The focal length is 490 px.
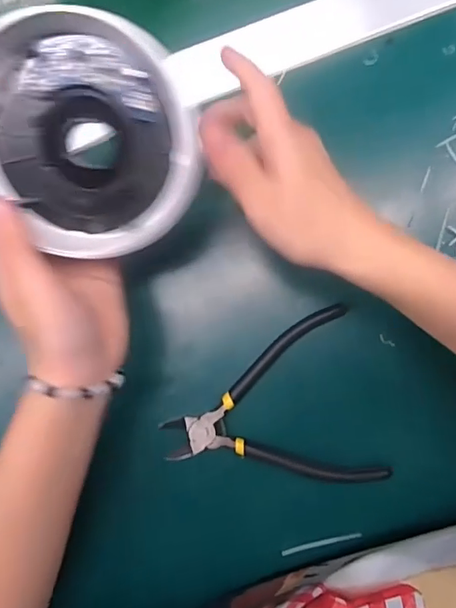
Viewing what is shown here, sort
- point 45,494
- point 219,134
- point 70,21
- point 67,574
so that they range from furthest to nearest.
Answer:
point 67,574, point 45,494, point 70,21, point 219,134

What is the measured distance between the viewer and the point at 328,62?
0.342 meters

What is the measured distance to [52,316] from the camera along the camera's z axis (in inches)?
10.14

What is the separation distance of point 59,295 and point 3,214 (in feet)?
0.156

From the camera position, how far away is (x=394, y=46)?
0.336 m

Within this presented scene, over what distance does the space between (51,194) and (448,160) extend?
262 millimetres

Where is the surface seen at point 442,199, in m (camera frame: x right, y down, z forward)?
(0.151, -0.074, 0.332)

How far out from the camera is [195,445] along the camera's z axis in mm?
336

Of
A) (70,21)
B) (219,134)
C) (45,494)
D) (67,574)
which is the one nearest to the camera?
(219,134)

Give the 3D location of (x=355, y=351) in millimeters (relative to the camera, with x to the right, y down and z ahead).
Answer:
(90, 33, 339)

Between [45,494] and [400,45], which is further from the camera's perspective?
[400,45]

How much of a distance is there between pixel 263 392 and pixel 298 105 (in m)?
0.205

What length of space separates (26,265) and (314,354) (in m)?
0.191

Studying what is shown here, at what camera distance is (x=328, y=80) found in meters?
0.343

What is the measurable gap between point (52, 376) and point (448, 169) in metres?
0.288

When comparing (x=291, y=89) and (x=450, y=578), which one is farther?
(x=291, y=89)

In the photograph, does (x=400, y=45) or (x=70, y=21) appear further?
(x=400, y=45)

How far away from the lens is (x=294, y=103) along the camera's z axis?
0.345m

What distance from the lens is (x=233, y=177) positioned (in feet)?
0.758

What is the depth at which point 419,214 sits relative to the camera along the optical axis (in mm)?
333

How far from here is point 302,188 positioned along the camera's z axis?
23.7 cm

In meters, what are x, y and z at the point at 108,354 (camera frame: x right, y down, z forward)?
(-0.067, 0.028, 0.285)

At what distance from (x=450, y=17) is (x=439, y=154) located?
3.87 inches
